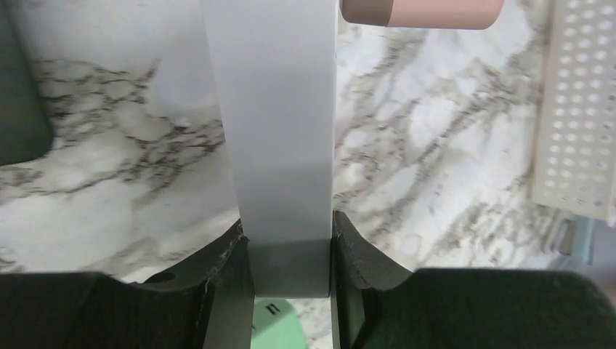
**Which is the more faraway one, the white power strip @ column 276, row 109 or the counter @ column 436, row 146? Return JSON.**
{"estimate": "counter"}

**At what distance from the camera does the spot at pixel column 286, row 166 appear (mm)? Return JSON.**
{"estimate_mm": 97}

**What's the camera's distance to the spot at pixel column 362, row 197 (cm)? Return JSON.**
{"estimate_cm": 25}

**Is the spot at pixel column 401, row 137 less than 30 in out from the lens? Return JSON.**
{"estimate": true}

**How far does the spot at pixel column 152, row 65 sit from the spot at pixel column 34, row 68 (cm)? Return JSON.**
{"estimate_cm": 4}

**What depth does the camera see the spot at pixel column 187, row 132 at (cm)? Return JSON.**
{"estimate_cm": 17}

